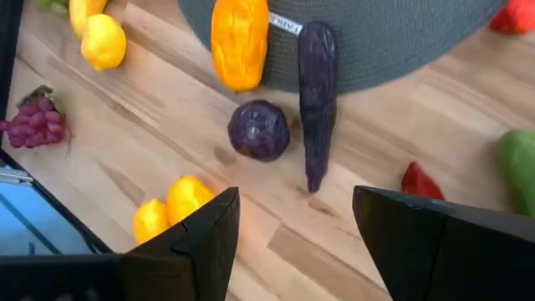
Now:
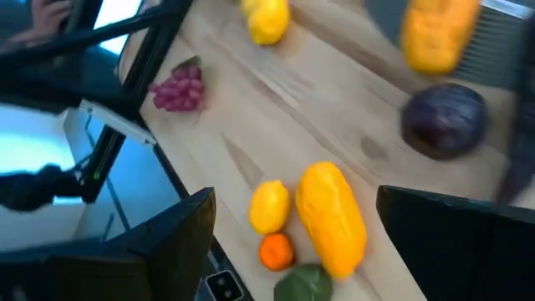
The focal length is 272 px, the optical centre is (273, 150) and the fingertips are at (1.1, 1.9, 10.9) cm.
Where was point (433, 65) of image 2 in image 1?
[241, 86]
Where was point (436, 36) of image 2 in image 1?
[235, 63]
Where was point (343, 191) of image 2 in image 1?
[203, 200]
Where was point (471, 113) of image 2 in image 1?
[271, 125]
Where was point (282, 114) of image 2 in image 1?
[145, 133]
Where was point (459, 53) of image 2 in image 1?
[258, 72]
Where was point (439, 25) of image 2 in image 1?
[234, 55]
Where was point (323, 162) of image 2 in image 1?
[185, 177]
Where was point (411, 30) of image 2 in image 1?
[217, 58]
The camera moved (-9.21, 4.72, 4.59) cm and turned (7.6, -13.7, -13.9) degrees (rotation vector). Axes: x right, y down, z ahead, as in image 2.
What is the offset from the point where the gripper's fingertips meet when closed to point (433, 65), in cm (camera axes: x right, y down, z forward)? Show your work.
Match in image 1: (241, 86)
Lens distortion: small
Corrected for the turn = (241, 86) rotated by (-7.6, 13.7, 13.9) degrees = (318, 125)
Parallax in x = 318 − 433 = -115 px
Pixels from centre = 318 − 273 = 45 px
Depth = (focal length × move right − pixels from centre × move ahead) / parallax = (272 × (-9.21) − 45 × 4.59) / (-115) = (-2505.12 − 206.55) / (-115) = -2711.67 / (-115) = 23.6 cm
Right of the camera ≈ 14.0 cm
Down from the camera ≈ -7.5 cm
From the fingertips = (right, down, depth) − fingertips = (14.0, -7.5, 23.6) − (1.1, 1.9, 10.9) = (12.9, -9.4, 12.7) cm
Would the fingertips close on that exact spot? no
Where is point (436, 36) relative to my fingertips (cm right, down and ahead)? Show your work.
Match in image 1: (235, 63)
Lens distortion: small
Corrected for the turn = (235, 63) rotated by (-7.6, 13.7, 13.9) degrees = (317, 102)
Parallax in x = 317 − 436 = -119 px
Pixels from centre = 317 − 273 = 44 px
Depth = (focal length × move right − pixels from centre × move ahead) / parallax = (272 × (-9.21) − 44 × 4.59) / (-119) = (-2505.12 − 201.96) / (-119) = -2707.08 / (-119) = 22.7 cm
Right of the camera ≈ 13.8 cm
Down from the camera ≈ -9.7 cm
From the fingertips = (right, down, depth) − fingertips = (13.8, -9.7, 22.7) − (1.1, 1.9, 10.9) = (12.7, -11.6, 11.8) cm
Would the fingertips close on that exact spot? no
